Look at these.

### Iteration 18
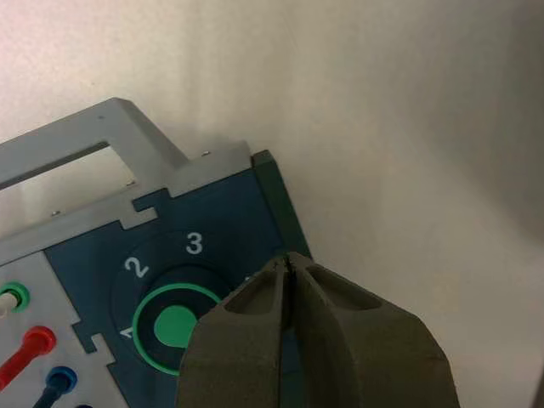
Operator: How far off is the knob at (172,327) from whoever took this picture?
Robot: 14.8 cm.
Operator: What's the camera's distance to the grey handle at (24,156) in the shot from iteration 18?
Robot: 15.0 cm.
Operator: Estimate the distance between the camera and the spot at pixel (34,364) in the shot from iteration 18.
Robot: 16.9 cm.

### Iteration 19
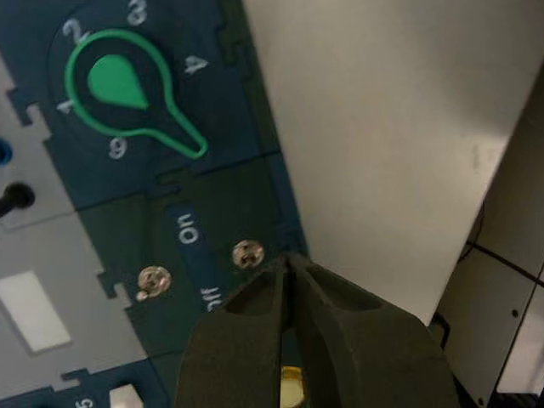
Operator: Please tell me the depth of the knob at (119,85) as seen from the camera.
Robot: 14.9 cm.
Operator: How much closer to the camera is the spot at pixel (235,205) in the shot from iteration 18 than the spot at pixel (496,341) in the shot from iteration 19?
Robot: 28.6 cm.
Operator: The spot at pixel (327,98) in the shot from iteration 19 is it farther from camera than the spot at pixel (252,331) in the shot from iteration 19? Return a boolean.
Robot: True
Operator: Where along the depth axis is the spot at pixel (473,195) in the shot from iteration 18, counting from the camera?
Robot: 25.8 cm.
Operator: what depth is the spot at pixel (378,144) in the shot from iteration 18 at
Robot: 24.6 cm.
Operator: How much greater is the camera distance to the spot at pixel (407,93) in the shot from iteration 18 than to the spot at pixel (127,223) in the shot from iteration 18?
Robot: 8.2 cm.
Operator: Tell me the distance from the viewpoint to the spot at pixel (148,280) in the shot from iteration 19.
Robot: 20.4 cm.
